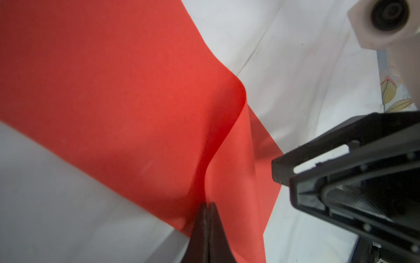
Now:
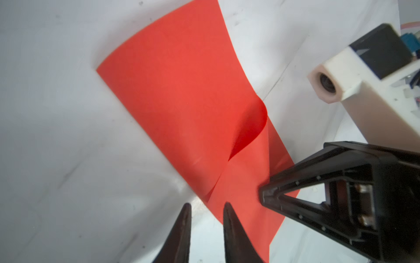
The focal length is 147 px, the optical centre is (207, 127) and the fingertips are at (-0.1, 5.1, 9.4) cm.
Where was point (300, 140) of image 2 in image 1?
[283, 125]
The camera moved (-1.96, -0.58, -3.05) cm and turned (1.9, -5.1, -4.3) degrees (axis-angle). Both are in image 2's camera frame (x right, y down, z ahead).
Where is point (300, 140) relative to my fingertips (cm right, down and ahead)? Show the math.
In image 1: (283, 125)
Lens distortion: small
Without the rotation = (283, 125) rotated by (-1.9, 5.1, 4.3) degrees = (300, 136)
Shift in y = 136 - 140 = -4 px, too small to triangulate
Depth ≈ 17.3 cm
Right of the camera = (x - centre x) × depth / focal length = (300 - 207) × 17.3 / 147 = 10.9 cm
Down from the camera = (y - centre y) × depth / focal length = (140 - 127) × 17.3 / 147 = 1.5 cm
From the fingertips = (right, down, depth) - fingertips = (10.9, 1.5, 17.3) - (-0.1, 5.1, 9.4) = (11.0, -3.6, 7.9) cm
Between the fingers? no
